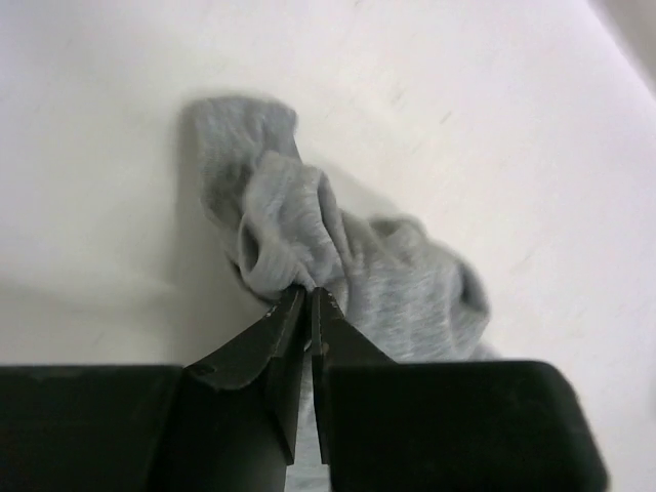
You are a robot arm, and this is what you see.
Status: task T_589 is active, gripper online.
1. depth from camera for the grey fabric @ (298, 231)
approximately 158 mm
2. Depth reading at the surface at (579, 105)?
approximately 355 mm
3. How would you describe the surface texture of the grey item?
Wrinkled and folded
4. I'd like to know which is nearer the camera: the surface at (215, 354) or the surface at (436, 91).
the surface at (215, 354)
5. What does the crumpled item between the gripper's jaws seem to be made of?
Soft cloth
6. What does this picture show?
A dark two-jawed gripper is over a crumpled grey cloth on a pale surface.
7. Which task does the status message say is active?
The active task is T_589.
